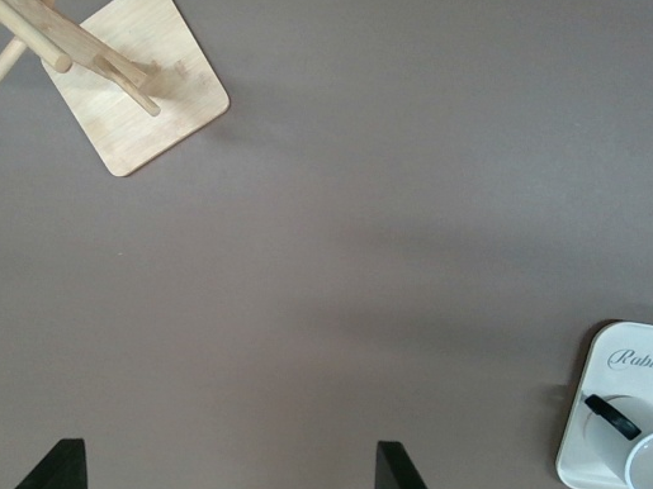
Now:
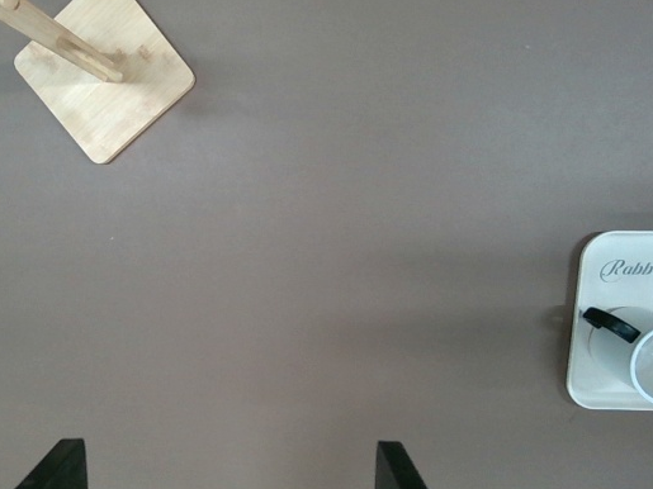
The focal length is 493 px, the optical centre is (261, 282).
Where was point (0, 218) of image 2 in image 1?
[6, 215]
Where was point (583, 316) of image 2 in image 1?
[585, 401]
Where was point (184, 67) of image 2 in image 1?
[220, 90]
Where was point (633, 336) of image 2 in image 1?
[633, 434]
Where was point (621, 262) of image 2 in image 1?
[631, 352]
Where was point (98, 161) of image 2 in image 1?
[116, 173]
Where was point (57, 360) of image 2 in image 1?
[48, 367]
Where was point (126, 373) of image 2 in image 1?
[116, 389]
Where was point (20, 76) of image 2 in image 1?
[46, 72]
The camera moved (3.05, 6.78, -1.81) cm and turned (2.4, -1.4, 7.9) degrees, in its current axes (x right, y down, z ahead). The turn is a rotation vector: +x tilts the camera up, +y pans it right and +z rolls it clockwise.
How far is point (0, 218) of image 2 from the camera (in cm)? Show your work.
Match in image 1: (6, 215)
Lens distortion: small
Without the rotation = (6, 215) rotated by (-2.4, 1.4, -7.9) degrees = (17, 271)
Disparity in y = 271 - 218 = 53 px
Pixels from centre = 271 - 282 = -11 px
Depth = (focal length * move down - pixels from centre * move ahead) / disparity = (493 * 6.78 - (-11) * (-1.81)) / 53 = (3342.54 - 19.91) / 53 = 3322.63 / 53 = 62.7 cm
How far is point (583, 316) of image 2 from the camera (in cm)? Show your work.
Match in image 1: (585, 401)
Lens distortion: small
Without the rotation = (585, 401) rotated by (-2.4, 1.4, -7.9) degrees = (621, 377)
Disparity in y = 377 - 316 = 61 px
Pixels from centre = 377 - 282 = 95 px
Depth = (focal length * move down - pixels from centre * move ahead) / disparity = (493 * 6.78 - 95 * (-1.81)) / 61 = (3342.54 - (-171.95)) / 61 = 3514.49 / 61 = 57.6 cm
